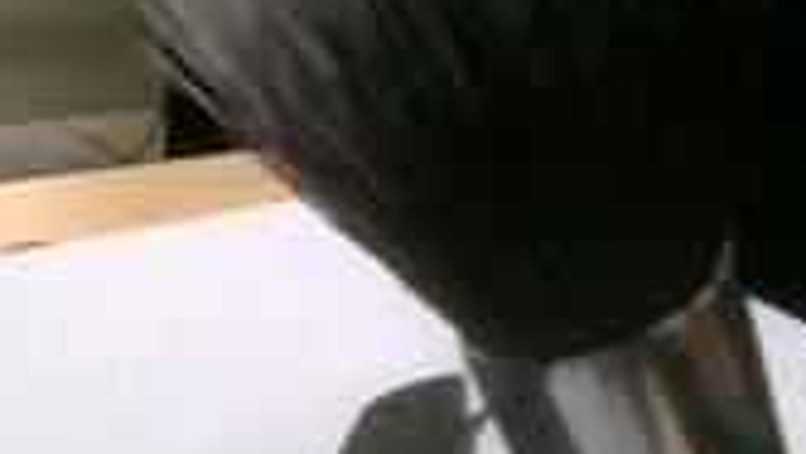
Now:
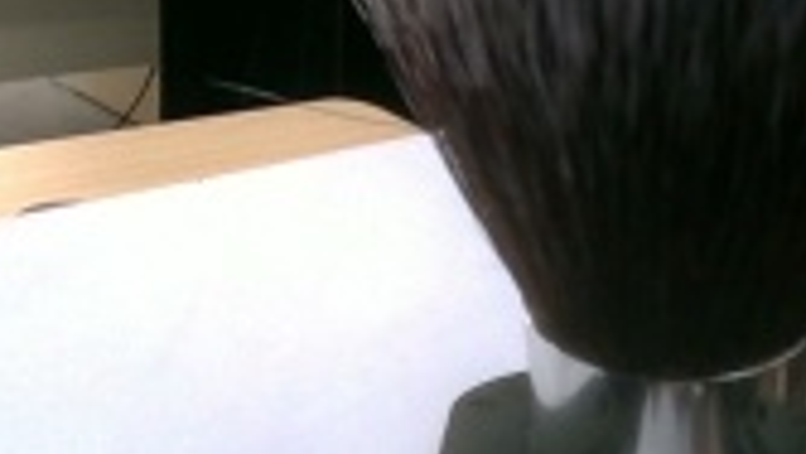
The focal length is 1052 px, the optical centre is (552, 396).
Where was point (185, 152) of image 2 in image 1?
[179, 191]
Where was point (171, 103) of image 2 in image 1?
[176, 145]
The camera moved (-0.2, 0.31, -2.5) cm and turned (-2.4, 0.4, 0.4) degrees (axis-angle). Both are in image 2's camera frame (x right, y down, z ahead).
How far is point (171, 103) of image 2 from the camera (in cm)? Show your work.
Same point in image 1: (176, 145)
Lens distortion: small
Corrected for the turn = (176, 145) rotated by (2.4, -0.4, -0.4) degrees = (162, 100)
Shift in x = 162 - 171 = -9 px, too small to triangulate
Depth by eye ≈ 134.3 cm
